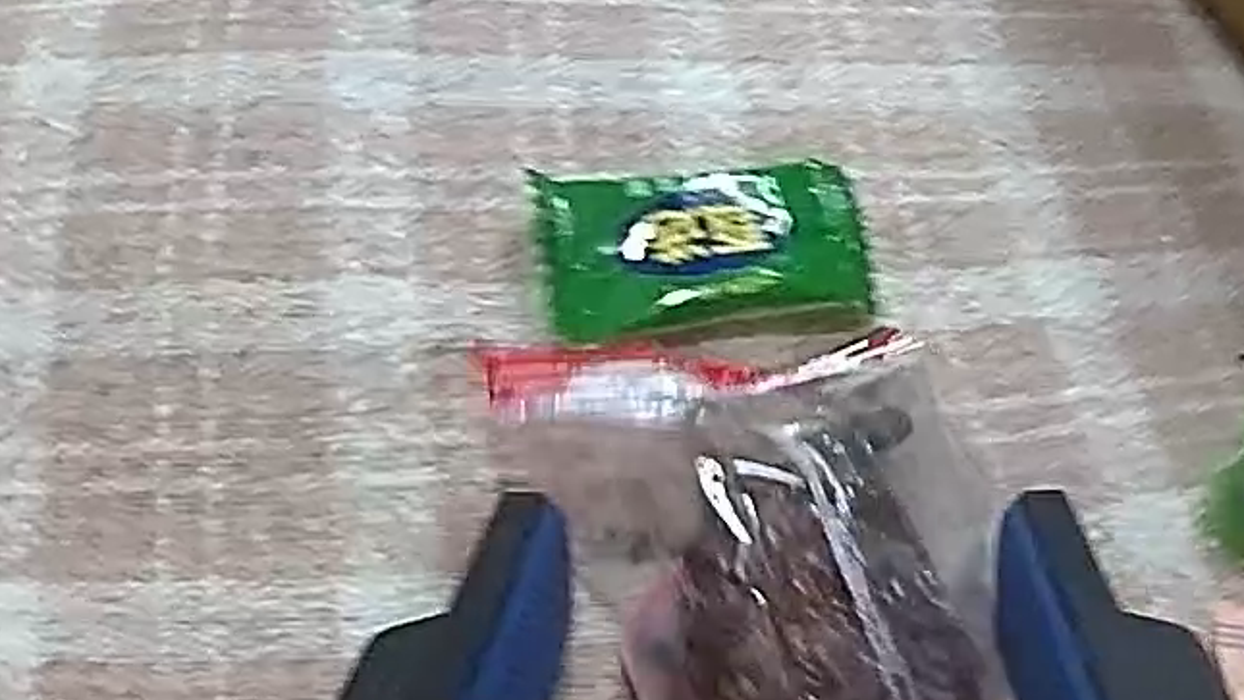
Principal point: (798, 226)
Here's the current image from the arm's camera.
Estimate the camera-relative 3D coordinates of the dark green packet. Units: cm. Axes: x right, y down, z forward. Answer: -1.1, 0.4, 15.0
